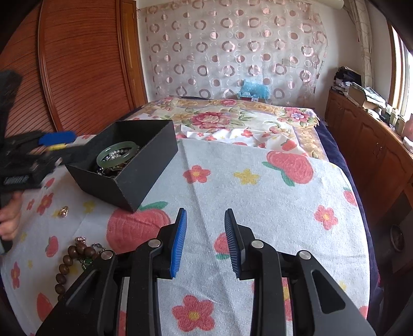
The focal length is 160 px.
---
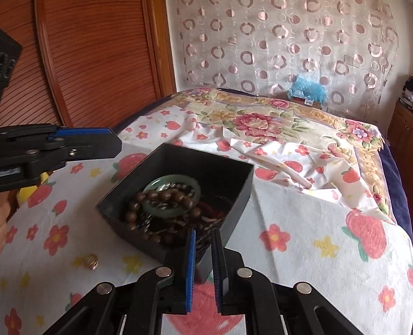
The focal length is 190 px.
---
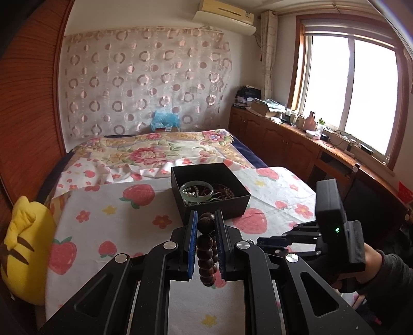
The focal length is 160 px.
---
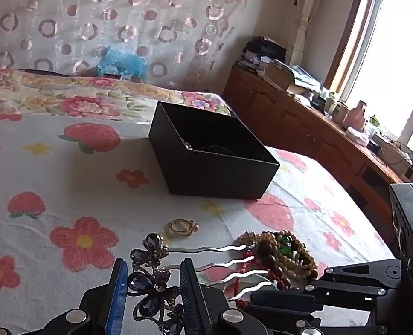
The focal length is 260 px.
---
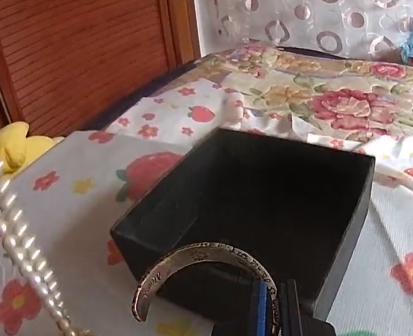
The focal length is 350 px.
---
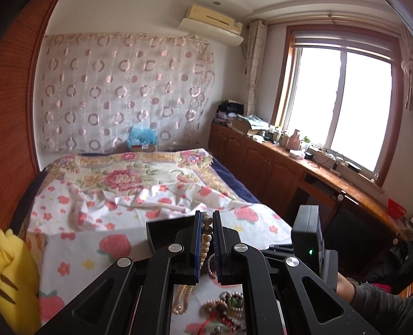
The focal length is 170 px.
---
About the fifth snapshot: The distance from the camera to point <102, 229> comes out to 12 in.
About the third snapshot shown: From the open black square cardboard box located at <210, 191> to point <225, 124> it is 87 in.
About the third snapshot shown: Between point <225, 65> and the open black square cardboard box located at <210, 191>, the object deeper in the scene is point <225, 65>.
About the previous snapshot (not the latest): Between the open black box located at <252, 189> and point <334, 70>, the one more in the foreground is the open black box located at <252, 189>.
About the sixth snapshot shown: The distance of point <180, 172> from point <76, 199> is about 30 in.
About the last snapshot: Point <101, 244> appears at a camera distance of 11 in.
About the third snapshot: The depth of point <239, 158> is 47 in.
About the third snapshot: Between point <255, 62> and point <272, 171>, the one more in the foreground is point <272, 171>.
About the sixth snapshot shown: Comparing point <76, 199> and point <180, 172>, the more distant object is point <180, 172>.
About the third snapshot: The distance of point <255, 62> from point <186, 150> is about 77 in.
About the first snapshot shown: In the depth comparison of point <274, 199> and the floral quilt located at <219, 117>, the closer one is point <274, 199>.
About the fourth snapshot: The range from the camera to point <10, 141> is 10 in.
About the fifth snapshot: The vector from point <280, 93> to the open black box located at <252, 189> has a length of 36 in.
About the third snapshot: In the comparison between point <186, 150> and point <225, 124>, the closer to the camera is point <186, 150>.
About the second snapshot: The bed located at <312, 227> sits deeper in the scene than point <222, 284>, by 5 in.
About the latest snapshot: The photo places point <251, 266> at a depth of 2 in.
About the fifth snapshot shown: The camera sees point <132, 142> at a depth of 16 in.
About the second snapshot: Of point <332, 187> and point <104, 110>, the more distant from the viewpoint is point <104, 110>.
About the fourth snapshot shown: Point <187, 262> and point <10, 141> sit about 11 in from each other.
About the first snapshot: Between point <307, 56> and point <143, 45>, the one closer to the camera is point <307, 56>.
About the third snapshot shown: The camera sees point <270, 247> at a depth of 8 in.
